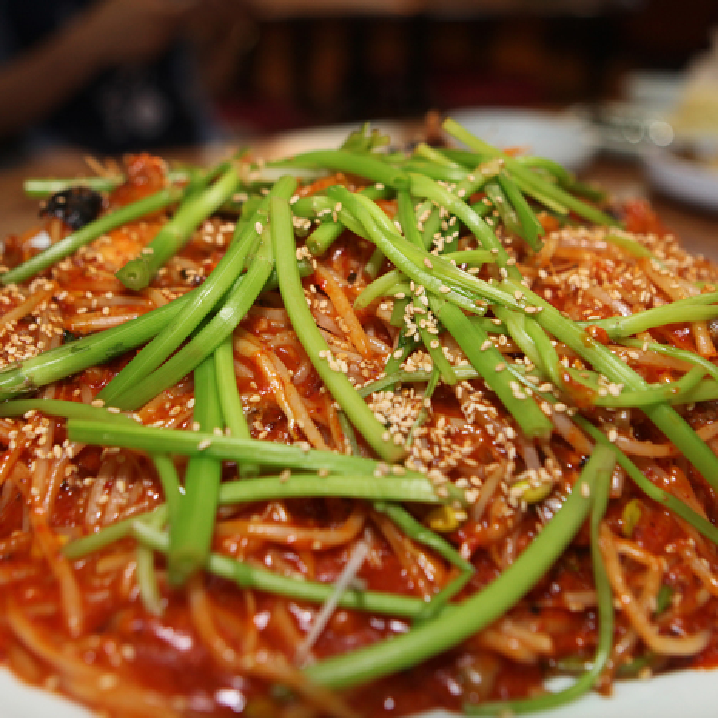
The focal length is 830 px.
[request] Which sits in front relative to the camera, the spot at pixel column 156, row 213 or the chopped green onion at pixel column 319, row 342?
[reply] chopped green onion at pixel column 319, row 342
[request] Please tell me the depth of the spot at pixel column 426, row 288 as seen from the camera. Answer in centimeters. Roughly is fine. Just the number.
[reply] 22
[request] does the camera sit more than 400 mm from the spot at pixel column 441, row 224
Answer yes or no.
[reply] No.
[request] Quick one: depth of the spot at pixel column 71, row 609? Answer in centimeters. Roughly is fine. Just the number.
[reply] 19
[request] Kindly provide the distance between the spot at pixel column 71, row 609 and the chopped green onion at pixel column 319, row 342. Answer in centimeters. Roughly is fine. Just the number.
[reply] 9
